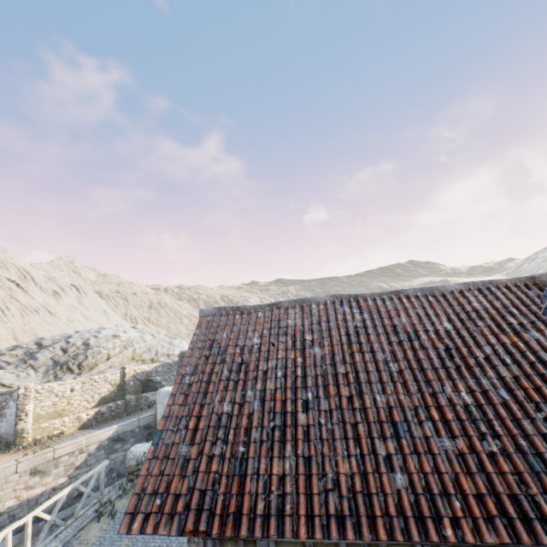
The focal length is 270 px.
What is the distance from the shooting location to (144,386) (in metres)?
21.9

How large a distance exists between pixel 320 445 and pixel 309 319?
267 cm

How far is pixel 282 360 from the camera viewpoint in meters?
5.50

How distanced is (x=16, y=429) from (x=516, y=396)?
21.7m

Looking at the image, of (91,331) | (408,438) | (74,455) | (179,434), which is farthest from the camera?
(91,331)

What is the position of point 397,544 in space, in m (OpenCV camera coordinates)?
(1.47, 3.22, 3.26)

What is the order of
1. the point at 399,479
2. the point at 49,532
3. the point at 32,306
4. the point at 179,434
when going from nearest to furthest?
the point at 399,479 < the point at 179,434 < the point at 49,532 < the point at 32,306

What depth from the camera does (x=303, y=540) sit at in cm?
342

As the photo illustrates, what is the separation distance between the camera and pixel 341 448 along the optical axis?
402 centimetres

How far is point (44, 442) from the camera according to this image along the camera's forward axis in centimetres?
1508

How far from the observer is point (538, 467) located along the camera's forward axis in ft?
11.3

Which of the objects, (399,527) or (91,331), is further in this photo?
(91,331)

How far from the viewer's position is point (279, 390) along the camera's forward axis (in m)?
4.93

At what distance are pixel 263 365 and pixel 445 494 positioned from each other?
128 inches

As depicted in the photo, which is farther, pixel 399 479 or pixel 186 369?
pixel 186 369

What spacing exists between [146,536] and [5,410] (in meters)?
14.3

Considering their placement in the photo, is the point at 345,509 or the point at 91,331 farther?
the point at 91,331

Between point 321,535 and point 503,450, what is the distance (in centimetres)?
266

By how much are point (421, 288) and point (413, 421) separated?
125 inches

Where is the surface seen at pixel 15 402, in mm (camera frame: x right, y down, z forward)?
(-14869, 7471, 15781)

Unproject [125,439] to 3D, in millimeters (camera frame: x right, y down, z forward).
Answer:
(-9243, 10361, 17047)

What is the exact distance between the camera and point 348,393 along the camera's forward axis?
4688 mm

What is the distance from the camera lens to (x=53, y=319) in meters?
55.5
